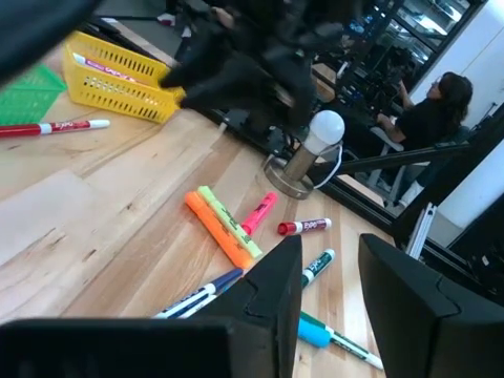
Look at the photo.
If the wrist rolled 180 degrees so the camera is upside down, would the pink marker at x=256, y=215 show up to the right or left of the red marker at x=33, y=129?
Left.
If a wipe transition reveals the image starting from the left edge, is the gripper revealed before or after the pink marker at x=256, y=215?
After.
Which sideways error, right or left from the camera's view, does the gripper have when the red marker at x=33, y=129 is the reference?
Right.
Turn the image a quarter turn anticlockwise: which of the red marker at x=33, y=129 or the pink marker at x=256, y=215 is then nearer the left-hand edge?
The red marker.
